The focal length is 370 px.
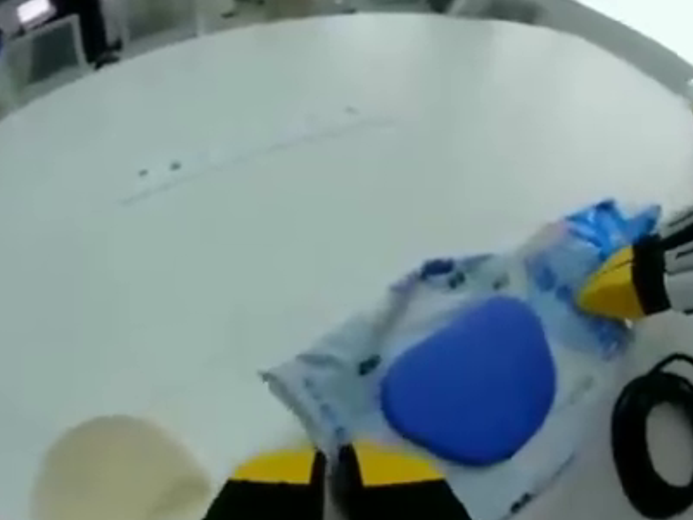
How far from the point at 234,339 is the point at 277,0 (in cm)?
330.5

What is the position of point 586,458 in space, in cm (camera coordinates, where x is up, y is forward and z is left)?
(-10.7, 15.0, -13.7)

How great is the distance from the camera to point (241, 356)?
0.191 meters

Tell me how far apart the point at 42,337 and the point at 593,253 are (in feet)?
1.288

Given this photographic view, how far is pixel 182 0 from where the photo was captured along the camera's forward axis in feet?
4.680

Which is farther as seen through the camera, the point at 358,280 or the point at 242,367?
the point at 358,280

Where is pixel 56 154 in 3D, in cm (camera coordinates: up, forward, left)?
(14.8, 35.6, 37.5)

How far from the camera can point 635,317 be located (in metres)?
0.156

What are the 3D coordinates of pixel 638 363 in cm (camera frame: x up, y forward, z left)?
(-6.7, 18.9, -20.6)

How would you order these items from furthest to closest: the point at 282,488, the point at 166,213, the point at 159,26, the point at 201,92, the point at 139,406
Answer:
the point at 159,26 → the point at 201,92 → the point at 166,213 → the point at 139,406 → the point at 282,488

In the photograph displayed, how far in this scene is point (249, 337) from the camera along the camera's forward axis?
19.9cm

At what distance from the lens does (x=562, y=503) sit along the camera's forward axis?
0.135 meters

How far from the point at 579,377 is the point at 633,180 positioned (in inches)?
13.17

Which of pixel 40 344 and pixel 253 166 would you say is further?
pixel 253 166

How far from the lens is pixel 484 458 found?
0.451 feet

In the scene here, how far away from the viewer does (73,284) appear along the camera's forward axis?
0.219m

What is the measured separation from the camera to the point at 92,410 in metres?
0.160

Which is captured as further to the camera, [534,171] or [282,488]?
[534,171]

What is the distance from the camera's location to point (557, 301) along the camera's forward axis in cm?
20.7

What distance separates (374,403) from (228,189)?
0.720 feet

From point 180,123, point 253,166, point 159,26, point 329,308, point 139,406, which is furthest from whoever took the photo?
point 159,26

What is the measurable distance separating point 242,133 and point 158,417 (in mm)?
285

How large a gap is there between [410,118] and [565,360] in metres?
0.299
